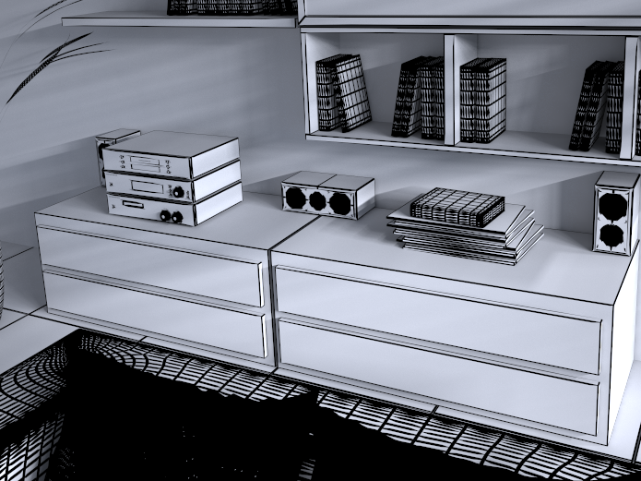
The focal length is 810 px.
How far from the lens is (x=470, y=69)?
2618mm

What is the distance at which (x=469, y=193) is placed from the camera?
282cm

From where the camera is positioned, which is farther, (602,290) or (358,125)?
(358,125)

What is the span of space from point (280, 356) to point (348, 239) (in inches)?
18.8

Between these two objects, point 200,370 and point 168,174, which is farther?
point 168,174

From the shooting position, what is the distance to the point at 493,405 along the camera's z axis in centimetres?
260

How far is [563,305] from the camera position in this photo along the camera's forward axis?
240cm

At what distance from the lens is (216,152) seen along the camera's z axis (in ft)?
10.2

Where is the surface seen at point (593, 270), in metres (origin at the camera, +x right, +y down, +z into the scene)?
(0.85, 0.09, 2.56)

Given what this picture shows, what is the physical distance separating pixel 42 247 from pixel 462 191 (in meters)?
1.73

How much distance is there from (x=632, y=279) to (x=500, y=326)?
20.6 inches

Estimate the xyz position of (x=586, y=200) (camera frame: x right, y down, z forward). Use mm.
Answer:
(918, -138, 2822)

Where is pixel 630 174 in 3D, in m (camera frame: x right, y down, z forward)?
(1.03, -0.22, 2.70)

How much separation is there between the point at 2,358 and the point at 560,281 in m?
2.07

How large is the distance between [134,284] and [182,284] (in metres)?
0.26

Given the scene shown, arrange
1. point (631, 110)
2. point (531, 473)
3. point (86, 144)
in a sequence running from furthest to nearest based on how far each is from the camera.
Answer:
point (86, 144) → point (631, 110) → point (531, 473)

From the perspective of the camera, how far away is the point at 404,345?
2681 mm

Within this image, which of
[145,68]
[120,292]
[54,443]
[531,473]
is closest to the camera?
[531,473]

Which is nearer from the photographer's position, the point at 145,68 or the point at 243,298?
the point at 243,298

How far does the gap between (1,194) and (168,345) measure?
5.42 feet

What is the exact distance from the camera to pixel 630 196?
8.45 feet

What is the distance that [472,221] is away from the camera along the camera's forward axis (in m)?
2.64

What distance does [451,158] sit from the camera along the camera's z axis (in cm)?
300
